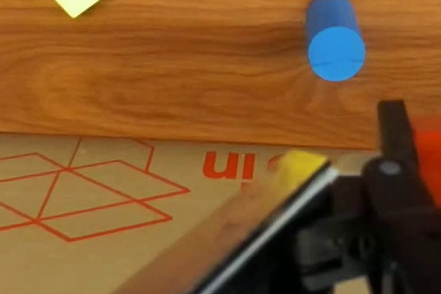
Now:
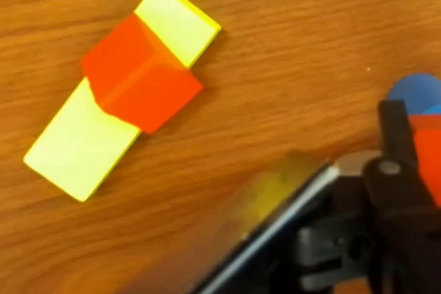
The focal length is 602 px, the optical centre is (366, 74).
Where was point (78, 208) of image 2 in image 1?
[66, 19]
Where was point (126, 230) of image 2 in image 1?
[99, 44]
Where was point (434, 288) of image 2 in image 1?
on the gripper
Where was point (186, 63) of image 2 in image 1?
out of view
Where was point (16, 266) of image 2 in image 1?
[11, 48]
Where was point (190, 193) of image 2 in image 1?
[153, 31]
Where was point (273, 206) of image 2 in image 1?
on the gripper
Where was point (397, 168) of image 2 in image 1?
on the gripper
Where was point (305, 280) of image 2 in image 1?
on the gripper
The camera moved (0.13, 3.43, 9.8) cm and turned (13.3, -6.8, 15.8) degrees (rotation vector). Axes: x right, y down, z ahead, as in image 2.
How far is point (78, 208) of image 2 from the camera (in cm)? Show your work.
In image 1: (66, 19)
Lens distortion: small
Without the rotation = (66, 19) rotated by (-13.3, 6.8, -15.8) degrees = (160, 229)
Parallax in x = 160 - 78 = 82 px
Pixels from centre = 160 - 366 = -206 px
Depth = (focal length * move right - pixels from centre * move ahead) / parallax = (602 * 0.13 - (-206) * 9.8) / 82 = (78.26 - (-2018.8)) / 82 = 2097.06 / 82 = 25.6 cm
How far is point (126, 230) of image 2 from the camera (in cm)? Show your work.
In image 1: (99, 44)
Lens distortion: small
Without the rotation = (99, 44) rotated by (-13.3, 6.8, -15.8) degrees = (195, 245)
Parallax in x = 195 - 126 = 69 px
Pixels from centre = 195 - 366 = -171 px
Depth = (focal length * move right - pixels from centre * move ahead) / parallax = (602 * 0.13 - (-171) * 9.8) / 69 = (78.26 - (-1675.8)) / 69 = 1754.06 / 69 = 25.4 cm
